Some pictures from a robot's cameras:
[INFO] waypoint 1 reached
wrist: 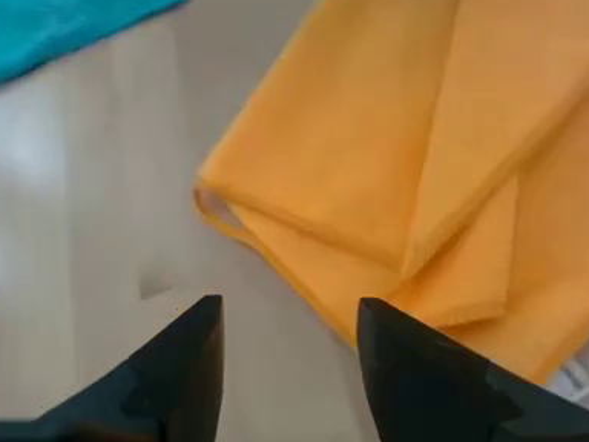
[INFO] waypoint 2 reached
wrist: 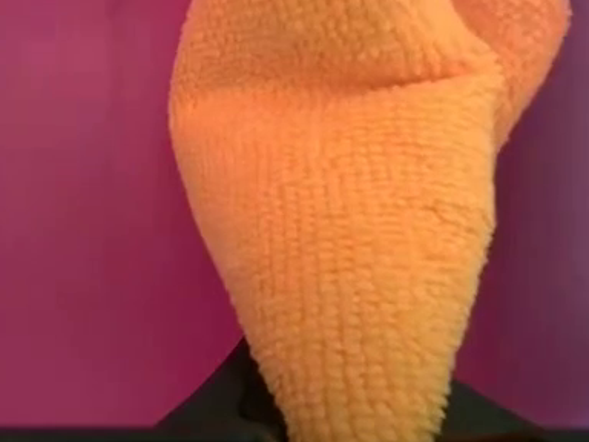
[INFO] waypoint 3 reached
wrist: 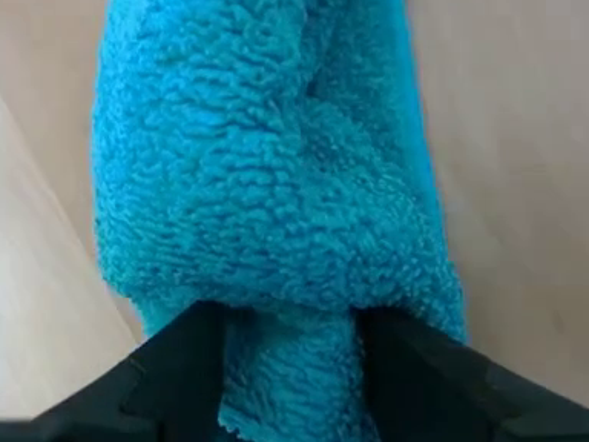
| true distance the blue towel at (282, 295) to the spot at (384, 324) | 2.0 centimetres |
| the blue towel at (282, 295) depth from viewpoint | 9.4 centimetres |
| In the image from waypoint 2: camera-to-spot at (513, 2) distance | 9.4 centimetres |
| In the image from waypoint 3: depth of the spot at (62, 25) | 15.0 centimetres |
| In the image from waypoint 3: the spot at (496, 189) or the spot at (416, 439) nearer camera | the spot at (416, 439) |
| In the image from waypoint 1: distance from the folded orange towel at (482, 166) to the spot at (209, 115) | 14.8 centimetres |
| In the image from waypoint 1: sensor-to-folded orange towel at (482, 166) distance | 19.9 centimetres |
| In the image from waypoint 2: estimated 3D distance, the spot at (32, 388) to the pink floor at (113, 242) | 4.0 centimetres |
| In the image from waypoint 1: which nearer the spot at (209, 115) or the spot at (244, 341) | the spot at (244, 341) |
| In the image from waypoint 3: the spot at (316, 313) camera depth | 9.7 centimetres |
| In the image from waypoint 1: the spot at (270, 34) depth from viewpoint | 28.1 centimetres |
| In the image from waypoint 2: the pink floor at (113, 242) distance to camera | 11.5 centimetres |
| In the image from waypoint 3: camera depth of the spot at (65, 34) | 14.9 centimetres |
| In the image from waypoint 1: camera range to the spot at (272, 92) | 23.9 centimetres |
